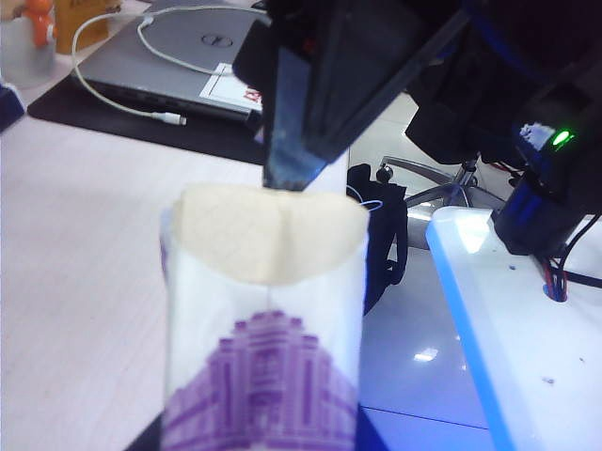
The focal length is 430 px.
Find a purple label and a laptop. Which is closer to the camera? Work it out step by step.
Purple label: pixel (270, 390), depth ≈ 7.6 cm
Laptop: pixel (122, 69), depth ≈ 44.9 cm
Comparison: 7.6 < 44.9
Closer to the camera: purple label
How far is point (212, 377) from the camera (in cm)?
7.6
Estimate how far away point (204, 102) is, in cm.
43.6
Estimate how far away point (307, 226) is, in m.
0.094
